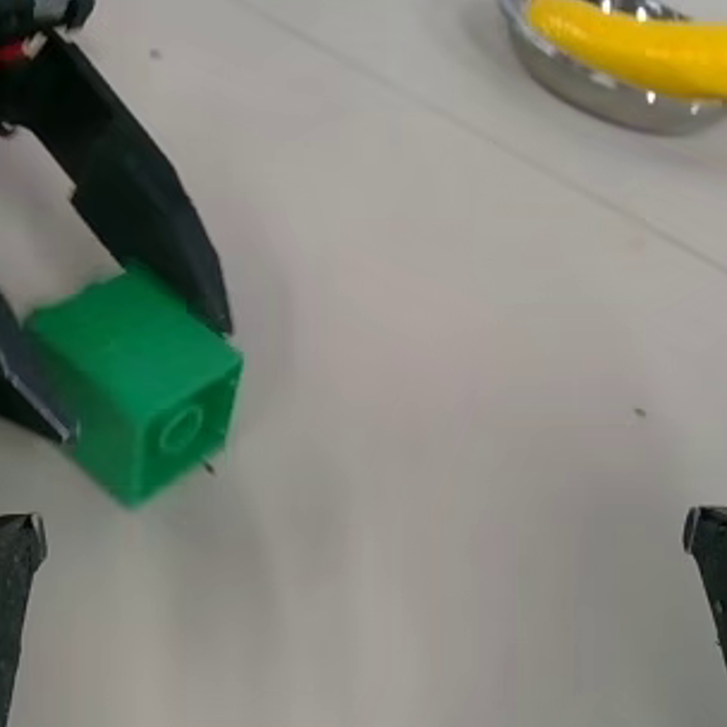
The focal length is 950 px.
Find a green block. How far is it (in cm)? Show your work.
Position in the image: (135, 383)
Edges: (100, 283), (186, 475)
Size in the image = sqrt((186 - 100)^2 + (475 - 283)^2) = 210 px
Actual size ≈ 4.8 cm
Distance = focal length * actual size / size in the image = 950 * 4.8 / 210 = 21.7 cm
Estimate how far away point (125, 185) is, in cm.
22.0
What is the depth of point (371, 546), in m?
0.225
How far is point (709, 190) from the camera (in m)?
0.412
